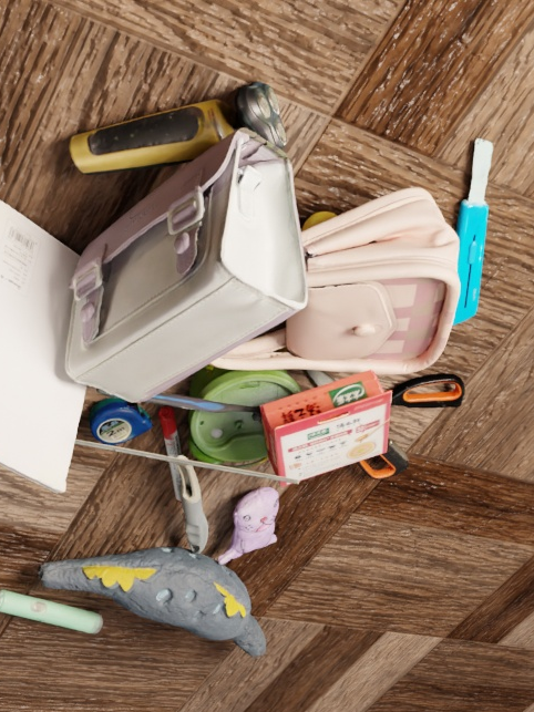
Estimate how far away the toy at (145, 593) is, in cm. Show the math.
Edge pixels: (41, 564), (265, 638)
Actual size across the line of sight ≈ 28.2 cm
Size in the image = √((265 - 41)² + (638 - 564)²) = 236 px
Focal length ≈ 1020 px
Distance = focal length × actual size / size in the image = 1020 × 28.2 / 236 = 121.9 cm
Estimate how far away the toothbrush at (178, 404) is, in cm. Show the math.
Edge pixels: (106, 395), (259, 412)
Actual size across the line of sight ≈ 14.4 cm
Size in the image = √((259 - 106)² + (412 - 395)²) = 154 px
Distance = focal length × actual size / size in the image = 1020 × 14.4 / 154 = 95.4 cm
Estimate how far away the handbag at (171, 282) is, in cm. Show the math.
Edge pixels: (64, 361), (297, 206)
Actual size across the line of sight ≈ 21.7 cm
Size in the image = √((297 - 64)² + (361 - 206)²) = 280 px
Distance = focal length × actual size / size in the image = 1020 × 21.7 / 280 = 79.0 cm
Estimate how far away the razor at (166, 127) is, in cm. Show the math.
Edge pixels: (69, 143), (280, 113)
Actual size across the line of sight ≈ 16.5 cm
Size in the image = √((280 - 69)² + (143 - 113)²) = 213 px
Distance = focal length × actual size / size in the image = 1020 × 16.5 / 213 = 79.0 cm
